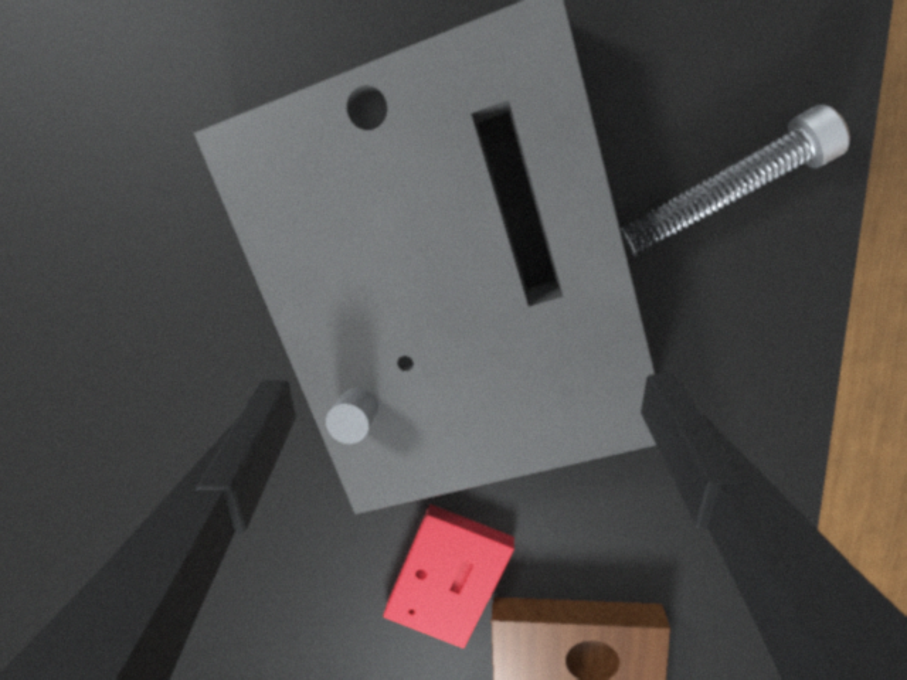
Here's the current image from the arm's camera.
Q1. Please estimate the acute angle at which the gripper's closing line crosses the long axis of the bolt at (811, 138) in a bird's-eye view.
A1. Around 30 deg

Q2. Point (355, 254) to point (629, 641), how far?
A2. Around 11 inches

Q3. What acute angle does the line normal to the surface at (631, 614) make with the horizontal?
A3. Around 0 deg

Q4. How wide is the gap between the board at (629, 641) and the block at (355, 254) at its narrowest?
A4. Around 4 inches

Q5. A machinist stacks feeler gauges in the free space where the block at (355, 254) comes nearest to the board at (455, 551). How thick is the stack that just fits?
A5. Around 1 inch

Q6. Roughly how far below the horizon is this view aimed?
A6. Around 72 deg

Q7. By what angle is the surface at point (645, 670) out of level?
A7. Around 0 deg

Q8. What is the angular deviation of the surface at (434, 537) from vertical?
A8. Around 90 deg

